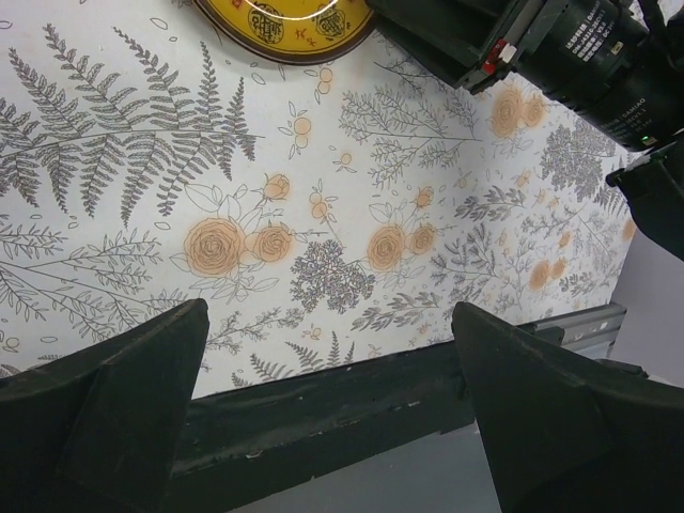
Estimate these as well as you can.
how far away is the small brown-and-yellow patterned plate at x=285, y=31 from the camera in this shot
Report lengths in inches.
About 9.7 inches

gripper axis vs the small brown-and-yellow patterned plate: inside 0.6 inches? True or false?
False

